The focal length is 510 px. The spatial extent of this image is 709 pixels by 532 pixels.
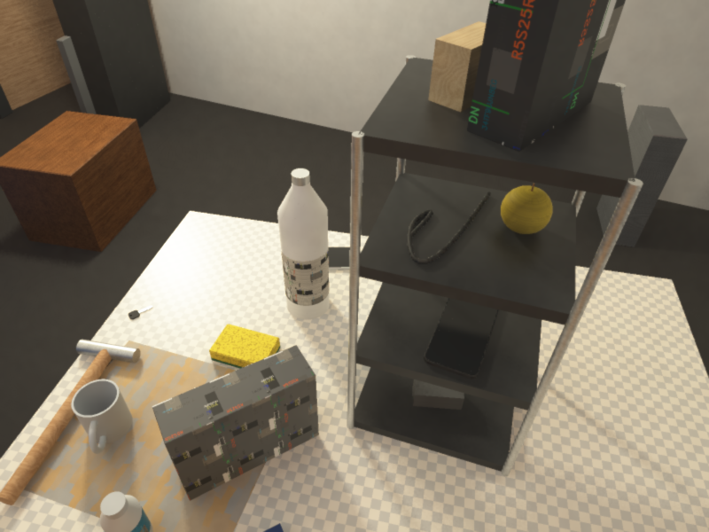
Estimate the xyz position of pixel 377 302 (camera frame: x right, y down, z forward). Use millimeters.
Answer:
(35, 58, 803)

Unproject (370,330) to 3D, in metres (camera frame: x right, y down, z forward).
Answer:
(0.023, 0.095, 0.761)

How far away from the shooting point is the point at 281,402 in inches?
28.59

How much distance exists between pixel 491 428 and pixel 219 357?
0.488 m

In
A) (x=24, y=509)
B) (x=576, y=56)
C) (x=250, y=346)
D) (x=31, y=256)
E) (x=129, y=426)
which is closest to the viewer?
(x=576, y=56)

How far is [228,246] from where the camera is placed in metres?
1.190

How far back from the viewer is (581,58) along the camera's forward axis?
0.484m

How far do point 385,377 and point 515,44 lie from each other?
612 mm

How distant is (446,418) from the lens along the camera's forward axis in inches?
33.25

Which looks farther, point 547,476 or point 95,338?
point 95,338

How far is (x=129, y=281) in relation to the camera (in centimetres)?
217.8

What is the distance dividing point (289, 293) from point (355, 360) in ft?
1.007

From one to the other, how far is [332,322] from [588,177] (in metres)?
0.648

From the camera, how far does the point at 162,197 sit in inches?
104.20

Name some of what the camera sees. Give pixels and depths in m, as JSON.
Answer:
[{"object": "bottle", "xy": [123, 514], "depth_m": 0.654}, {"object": "block", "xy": [436, 396], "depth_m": 0.839}, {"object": "sponge", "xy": [243, 347], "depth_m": 0.936}, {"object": "hammer", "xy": [65, 413], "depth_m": 0.832}]

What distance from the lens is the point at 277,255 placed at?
1170 millimetres

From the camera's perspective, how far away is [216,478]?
0.756 metres

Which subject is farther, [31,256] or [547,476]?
[31,256]
